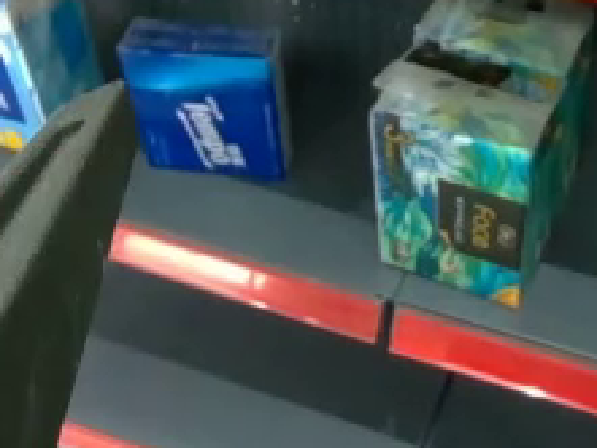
Q: Need depth of the green tissue box near (482, 198) from the camera.
(1) 0.090 m (2) 0.174 m (3) 0.659 m (4) 0.339 m
A: (3) 0.659 m
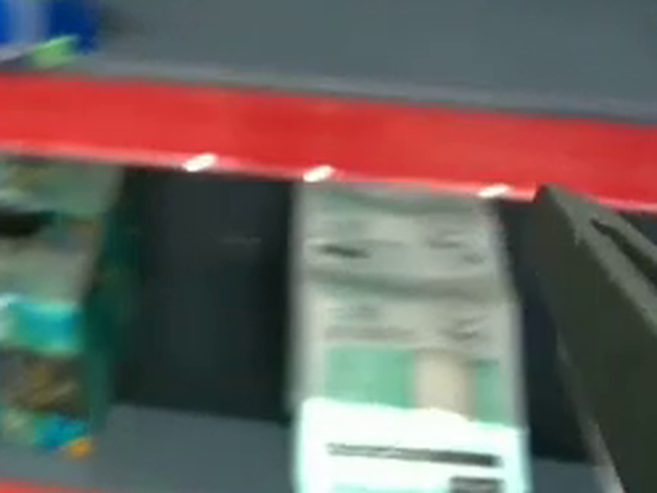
Q: Need depth of the spot at (486, 119) from the camera.
(1) 1.245 m (2) 0.423 m (3) 0.868 m (4) 0.606 m
A: (2) 0.423 m
